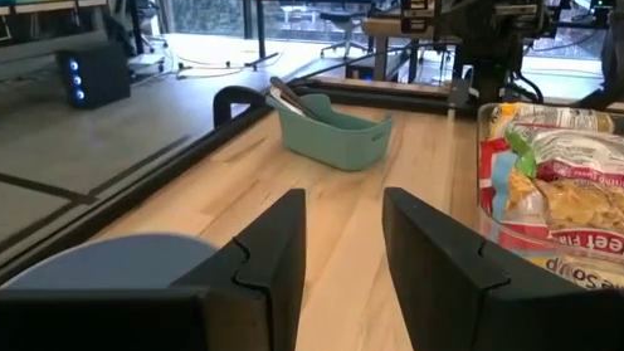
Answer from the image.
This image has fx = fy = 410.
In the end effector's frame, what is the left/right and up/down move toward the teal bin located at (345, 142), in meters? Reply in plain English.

In the gripper's own frame, pointing the fingers straight at the teal bin located at (345, 142) calls for a shift of 0.027m to the right and 0.122m down.

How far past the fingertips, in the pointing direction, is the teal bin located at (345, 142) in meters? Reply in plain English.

For the fingertips to be even with the teal bin located at (345, 142), the arm must advance 0.368m.

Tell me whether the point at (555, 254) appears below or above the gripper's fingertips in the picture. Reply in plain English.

The point at (555, 254) appears below the gripper's fingertips in the picture.

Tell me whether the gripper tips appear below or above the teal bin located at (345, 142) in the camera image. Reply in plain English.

In the camera image, the gripper tips are below the teal bin located at (345, 142).

